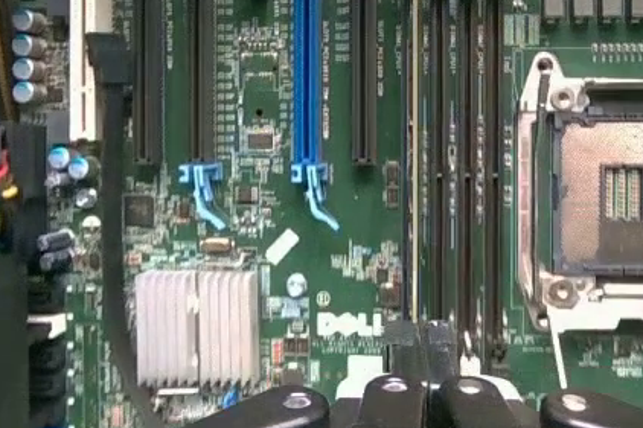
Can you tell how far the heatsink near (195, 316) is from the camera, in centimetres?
22.5cm.
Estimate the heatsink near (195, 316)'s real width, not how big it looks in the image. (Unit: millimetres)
46mm.
